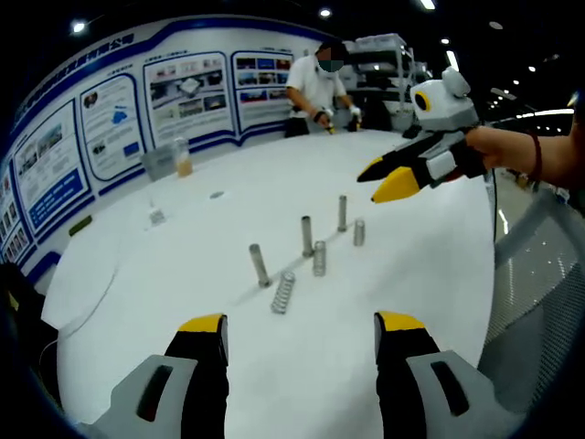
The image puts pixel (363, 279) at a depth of 21.7 cm.
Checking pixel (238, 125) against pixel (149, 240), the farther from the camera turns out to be pixel (238, 125).
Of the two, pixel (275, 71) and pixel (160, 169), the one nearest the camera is pixel (160, 169).
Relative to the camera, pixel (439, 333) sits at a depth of 13.5 cm.
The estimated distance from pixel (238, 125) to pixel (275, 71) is 93.9 cm.
